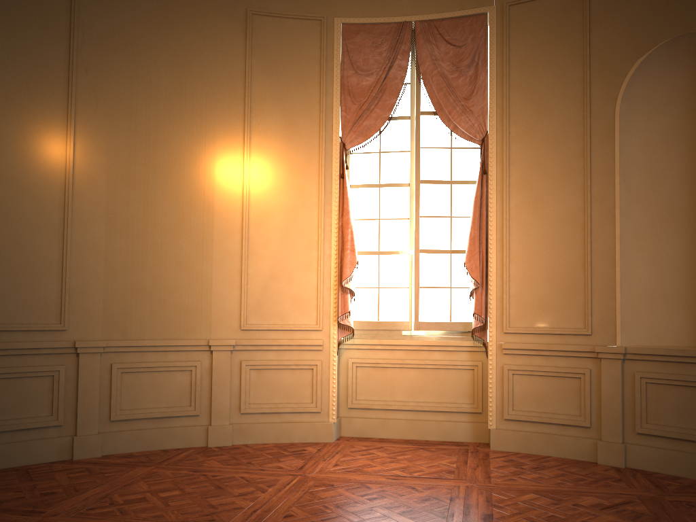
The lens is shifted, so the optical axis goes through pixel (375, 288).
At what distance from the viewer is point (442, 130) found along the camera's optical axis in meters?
5.41

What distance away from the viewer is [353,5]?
213 inches

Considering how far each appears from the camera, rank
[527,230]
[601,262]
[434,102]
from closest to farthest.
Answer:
1. [601,262]
2. [527,230]
3. [434,102]

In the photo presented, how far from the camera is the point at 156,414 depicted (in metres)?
4.87

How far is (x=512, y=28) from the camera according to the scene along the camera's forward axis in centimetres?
510

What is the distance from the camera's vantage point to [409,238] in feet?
17.9

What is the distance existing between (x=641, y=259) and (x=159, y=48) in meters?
4.26

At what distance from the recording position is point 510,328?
4.98 m

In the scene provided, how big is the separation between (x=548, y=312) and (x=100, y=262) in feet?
11.7

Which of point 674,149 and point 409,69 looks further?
point 409,69

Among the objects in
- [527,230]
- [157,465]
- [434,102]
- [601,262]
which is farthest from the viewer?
[434,102]

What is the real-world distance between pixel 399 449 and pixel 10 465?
9.41ft

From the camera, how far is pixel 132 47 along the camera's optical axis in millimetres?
4904

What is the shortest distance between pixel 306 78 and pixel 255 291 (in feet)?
6.41

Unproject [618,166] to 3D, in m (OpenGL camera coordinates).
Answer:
(1.85, 0.94, -4.60)

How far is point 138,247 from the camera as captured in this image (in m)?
4.88

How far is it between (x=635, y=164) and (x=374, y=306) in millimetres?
2463

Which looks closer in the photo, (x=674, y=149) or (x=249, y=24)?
(x=674, y=149)

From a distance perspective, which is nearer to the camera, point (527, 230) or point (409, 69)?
point (527, 230)

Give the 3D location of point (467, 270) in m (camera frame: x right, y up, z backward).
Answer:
(0.77, 0.15, -5.06)

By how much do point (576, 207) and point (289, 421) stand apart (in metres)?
2.98

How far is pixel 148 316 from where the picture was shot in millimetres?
4897

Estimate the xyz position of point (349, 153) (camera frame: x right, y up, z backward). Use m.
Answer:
(-0.24, 1.25, -5.60)
